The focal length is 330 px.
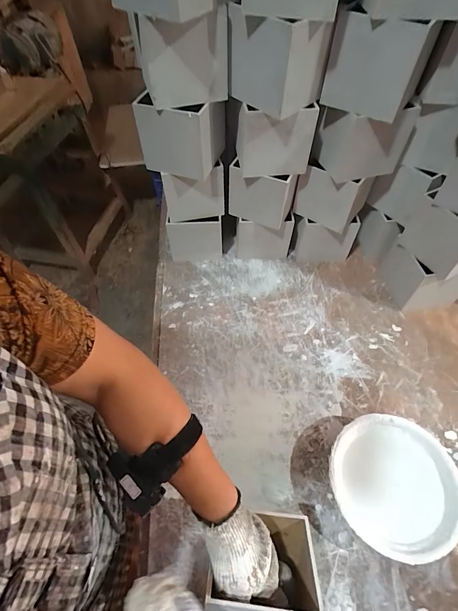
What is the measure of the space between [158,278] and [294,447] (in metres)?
0.435

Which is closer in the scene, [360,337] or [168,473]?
[168,473]

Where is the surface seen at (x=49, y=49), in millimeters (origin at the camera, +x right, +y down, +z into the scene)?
(-729, -1040, 1335)

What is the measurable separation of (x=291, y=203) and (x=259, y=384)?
1.216 feet

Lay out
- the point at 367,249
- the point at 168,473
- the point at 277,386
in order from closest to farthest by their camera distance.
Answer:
the point at 168,473, the point at 277,386, the point at 367,249

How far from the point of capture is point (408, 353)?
2.022 feet

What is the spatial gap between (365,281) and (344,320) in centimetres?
12.2

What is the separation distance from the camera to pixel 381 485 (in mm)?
461

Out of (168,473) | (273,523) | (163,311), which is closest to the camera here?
(168,473)

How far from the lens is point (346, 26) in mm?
413

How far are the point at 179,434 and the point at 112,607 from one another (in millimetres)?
425

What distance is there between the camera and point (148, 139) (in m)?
0.546

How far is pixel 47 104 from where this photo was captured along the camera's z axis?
1251 mm

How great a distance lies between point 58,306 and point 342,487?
425 mm

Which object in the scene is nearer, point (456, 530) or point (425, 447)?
point (456, 530)

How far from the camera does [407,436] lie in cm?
48.5

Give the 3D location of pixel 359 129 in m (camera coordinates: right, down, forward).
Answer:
(0.205, -0.276, 0.516)

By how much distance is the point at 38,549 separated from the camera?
8.43 inches

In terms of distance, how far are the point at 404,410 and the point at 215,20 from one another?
0.652m

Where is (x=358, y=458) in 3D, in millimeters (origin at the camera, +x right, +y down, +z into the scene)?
(188, 222, 477)

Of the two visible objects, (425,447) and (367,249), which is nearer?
(425,447)

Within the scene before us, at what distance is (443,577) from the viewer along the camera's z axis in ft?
1.421

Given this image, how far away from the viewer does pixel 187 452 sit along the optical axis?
33.1 cm
